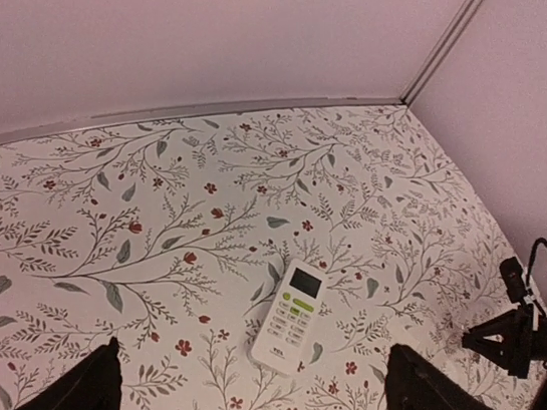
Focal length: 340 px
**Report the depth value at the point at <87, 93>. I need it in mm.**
Maybe 419 millimetres.

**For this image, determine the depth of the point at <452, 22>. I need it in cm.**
Looks like 67.9 centimetres.

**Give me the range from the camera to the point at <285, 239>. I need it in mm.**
The camera is 448 millimetres from the point at <285, 239>.

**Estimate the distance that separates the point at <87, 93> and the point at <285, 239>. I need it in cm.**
It comes to 34.5 centimetres.

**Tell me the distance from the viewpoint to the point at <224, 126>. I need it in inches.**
Its depth is about 20.8 inches.

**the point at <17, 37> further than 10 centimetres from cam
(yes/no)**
yes

